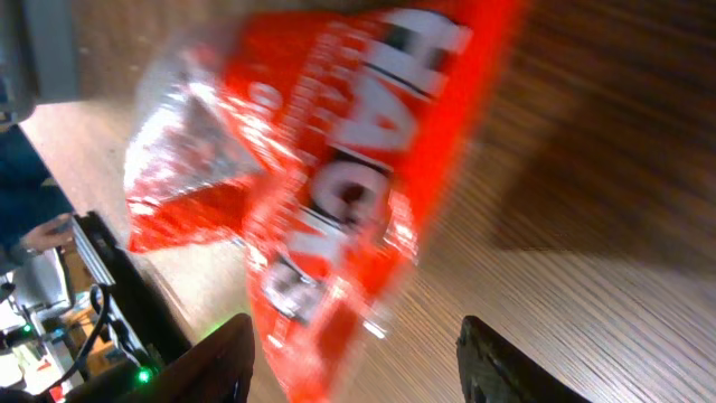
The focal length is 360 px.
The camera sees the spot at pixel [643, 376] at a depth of 9.1 cm.
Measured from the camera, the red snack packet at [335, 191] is 8.8 cm away.
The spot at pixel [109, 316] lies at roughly 35.3 cm from the camera.
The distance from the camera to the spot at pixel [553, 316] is 10.2 cm.
